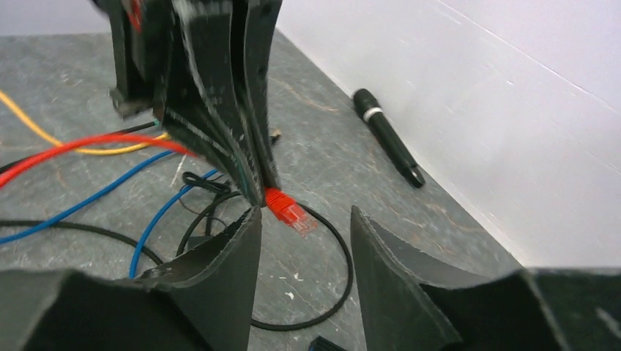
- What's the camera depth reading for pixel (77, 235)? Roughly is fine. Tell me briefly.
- Around 345 mm.
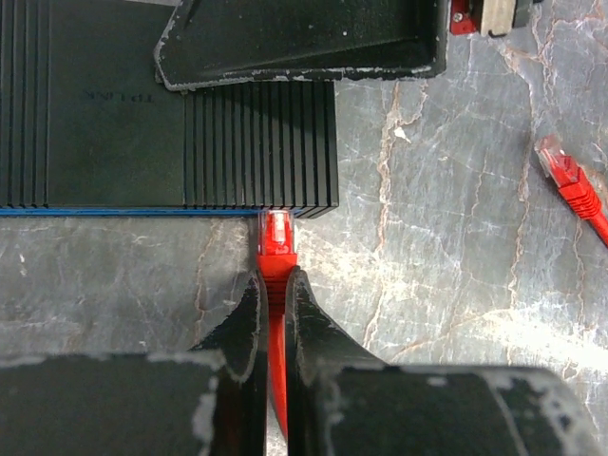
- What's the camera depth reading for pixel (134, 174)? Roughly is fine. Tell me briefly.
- Around 124 mm.
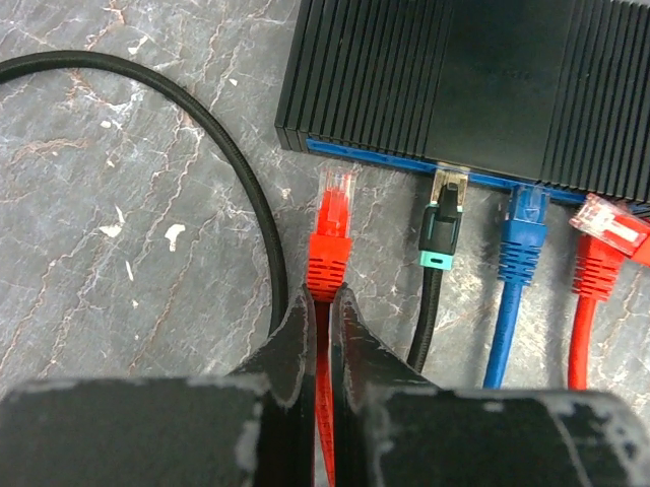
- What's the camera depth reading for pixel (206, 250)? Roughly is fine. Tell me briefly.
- Around 172 mm.
